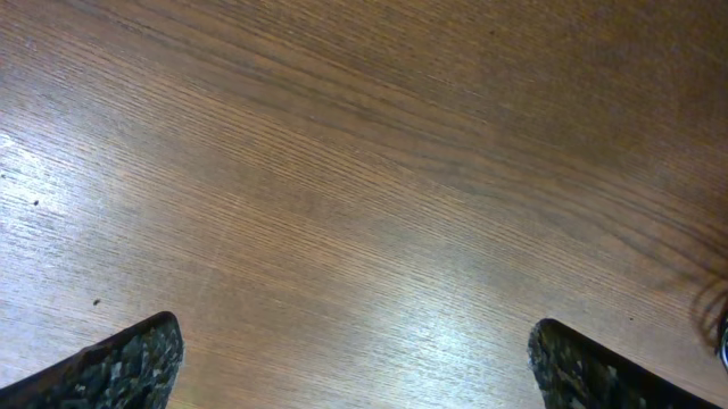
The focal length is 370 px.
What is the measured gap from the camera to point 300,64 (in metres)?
0.17

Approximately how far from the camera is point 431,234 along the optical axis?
0.21 metres

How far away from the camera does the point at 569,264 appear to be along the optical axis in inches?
8.78

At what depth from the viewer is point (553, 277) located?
0.23 meters

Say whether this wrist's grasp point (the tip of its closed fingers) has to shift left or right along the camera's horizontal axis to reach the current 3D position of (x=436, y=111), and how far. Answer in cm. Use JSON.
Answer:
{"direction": "right", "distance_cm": 3.7}

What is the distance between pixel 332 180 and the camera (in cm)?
19.9

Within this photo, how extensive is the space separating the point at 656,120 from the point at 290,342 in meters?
0.25

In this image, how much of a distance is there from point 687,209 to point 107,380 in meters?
0.27

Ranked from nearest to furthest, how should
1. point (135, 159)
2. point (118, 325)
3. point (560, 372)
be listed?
point (560, 372) < point (135, 159) < point (118, 325)

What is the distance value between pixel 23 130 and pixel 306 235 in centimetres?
15.2

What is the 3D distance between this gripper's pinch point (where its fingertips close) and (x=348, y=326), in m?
0.15

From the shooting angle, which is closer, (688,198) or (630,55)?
(630,55)

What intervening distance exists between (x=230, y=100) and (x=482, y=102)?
0.12m

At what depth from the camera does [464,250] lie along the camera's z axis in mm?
218

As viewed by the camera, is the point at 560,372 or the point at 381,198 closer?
the point at 560,372

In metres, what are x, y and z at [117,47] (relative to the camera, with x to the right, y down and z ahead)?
(-0.115, -0.074, 0.170)

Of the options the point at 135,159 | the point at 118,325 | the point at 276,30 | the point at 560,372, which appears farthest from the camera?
the point at 118,325

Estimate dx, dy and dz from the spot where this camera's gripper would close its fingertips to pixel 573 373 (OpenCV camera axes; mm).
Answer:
(46, 3, -16)

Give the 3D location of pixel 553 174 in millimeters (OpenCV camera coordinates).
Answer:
(102, -17, 200)

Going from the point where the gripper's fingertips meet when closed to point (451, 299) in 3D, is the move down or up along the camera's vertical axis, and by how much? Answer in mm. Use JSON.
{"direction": "down", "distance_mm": 26}

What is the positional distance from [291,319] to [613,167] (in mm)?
208

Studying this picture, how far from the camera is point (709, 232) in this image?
0.22 meters

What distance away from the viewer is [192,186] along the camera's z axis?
199mm

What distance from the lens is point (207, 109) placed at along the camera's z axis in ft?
0.60

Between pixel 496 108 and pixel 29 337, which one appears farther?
pixel 29 337

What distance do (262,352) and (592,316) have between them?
21.9cm

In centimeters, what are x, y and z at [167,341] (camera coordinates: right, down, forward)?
(-4.7, 3.3, 8.8)
